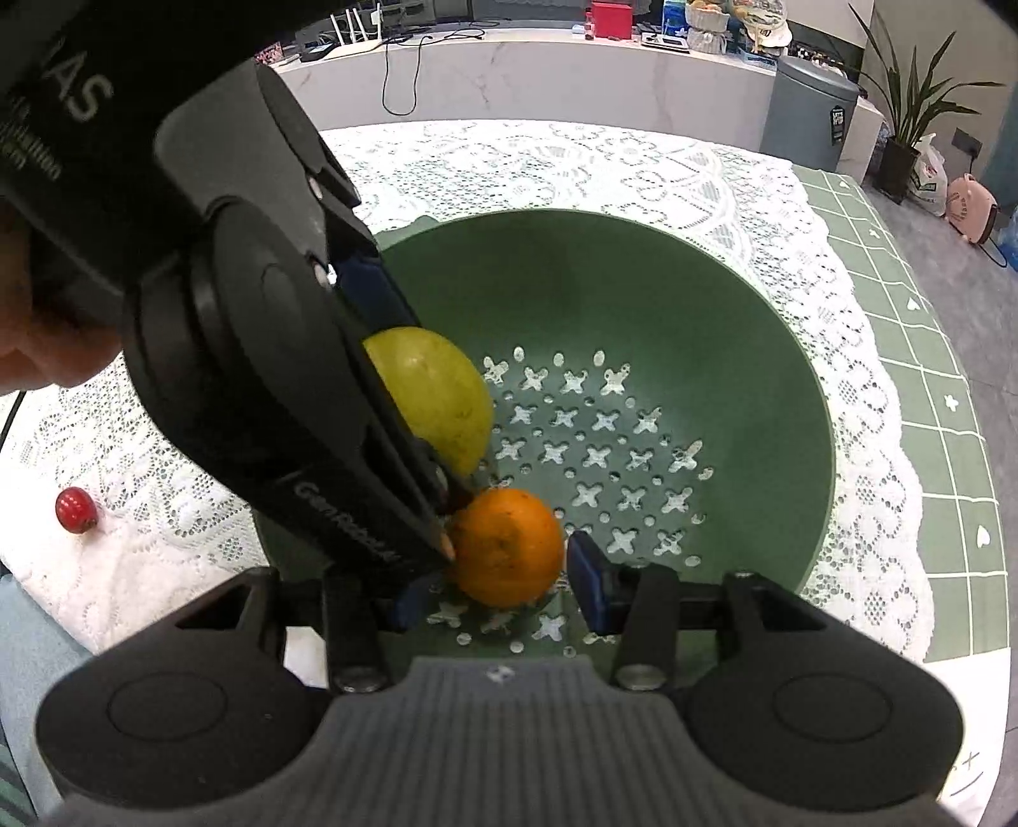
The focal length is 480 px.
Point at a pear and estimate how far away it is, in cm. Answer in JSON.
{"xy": [436, 395], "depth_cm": 16.1}
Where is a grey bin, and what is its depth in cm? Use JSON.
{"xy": [808, 109], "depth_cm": 84.1}
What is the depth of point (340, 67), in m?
1.19
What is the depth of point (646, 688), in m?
0.06
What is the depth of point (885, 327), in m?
0.26
